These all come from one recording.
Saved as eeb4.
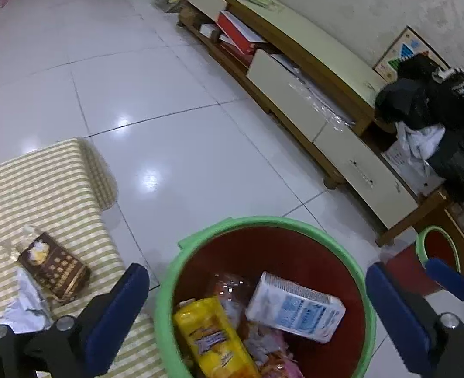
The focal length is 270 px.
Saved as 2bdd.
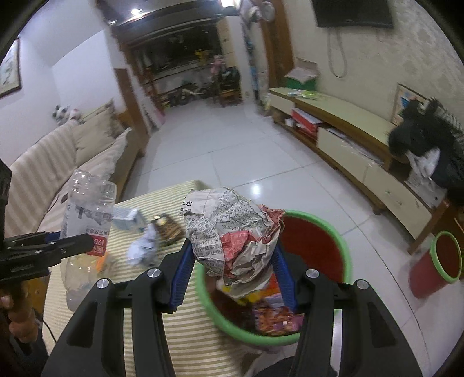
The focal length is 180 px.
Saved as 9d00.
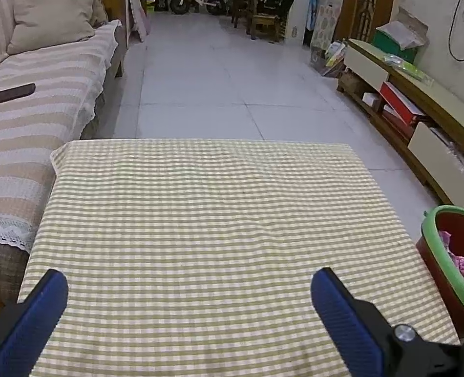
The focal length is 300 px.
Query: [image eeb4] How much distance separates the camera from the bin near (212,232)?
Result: I'd estimate 290 mm.
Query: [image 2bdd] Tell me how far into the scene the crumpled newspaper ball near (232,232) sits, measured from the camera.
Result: Maybe 112 mm.
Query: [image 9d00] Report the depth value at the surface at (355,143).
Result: 1560 mm.
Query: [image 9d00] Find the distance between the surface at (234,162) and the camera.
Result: About 500 mm from the camera.
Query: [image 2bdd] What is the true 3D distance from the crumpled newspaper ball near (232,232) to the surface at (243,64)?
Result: Somewhere around 3236 mm.
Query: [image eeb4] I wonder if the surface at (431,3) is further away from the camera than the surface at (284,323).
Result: Yep
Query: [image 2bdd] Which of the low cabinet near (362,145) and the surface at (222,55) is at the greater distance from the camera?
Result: The surface at (222,55) lies farther out.
